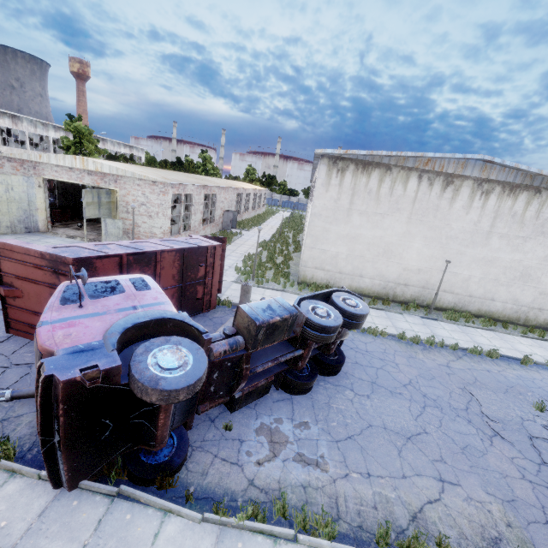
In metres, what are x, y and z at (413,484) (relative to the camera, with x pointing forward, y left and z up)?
(6.15, -3.12, -4.72)

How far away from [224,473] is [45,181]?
2317 centimetres

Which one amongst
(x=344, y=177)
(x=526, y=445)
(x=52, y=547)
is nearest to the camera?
(x=52, y=547)

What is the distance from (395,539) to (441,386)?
6087 millimetres

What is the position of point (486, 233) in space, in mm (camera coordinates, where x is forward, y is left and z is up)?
(15727, -12213, 2334)

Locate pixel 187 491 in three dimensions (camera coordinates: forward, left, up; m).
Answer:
(5.32, 1.67, -4.21)

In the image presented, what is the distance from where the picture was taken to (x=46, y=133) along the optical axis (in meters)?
44.3

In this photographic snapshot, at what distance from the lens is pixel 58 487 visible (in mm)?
5000

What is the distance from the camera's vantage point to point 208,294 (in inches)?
479

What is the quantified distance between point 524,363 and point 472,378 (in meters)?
3.88

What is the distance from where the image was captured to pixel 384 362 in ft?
35.1

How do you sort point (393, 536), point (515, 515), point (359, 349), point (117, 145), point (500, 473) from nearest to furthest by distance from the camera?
1. point (393, 536)
2. point (515, 515)
3. point (500, 473)
4. point (359, 349)
5. point (117, 145)

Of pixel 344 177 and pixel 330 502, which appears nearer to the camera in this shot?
pixel 330 502

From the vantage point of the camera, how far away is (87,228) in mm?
23281

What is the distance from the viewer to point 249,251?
81.1 feet

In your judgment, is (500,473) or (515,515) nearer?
(515,515)

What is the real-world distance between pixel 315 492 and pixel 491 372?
9.80m

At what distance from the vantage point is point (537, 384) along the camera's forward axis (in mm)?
10875

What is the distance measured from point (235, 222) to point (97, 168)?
17.7m

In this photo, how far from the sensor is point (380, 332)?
41.9 ft

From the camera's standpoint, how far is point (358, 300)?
356 inches

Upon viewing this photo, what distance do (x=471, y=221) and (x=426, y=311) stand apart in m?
5.73

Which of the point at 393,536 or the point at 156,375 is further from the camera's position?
the point at 393,536
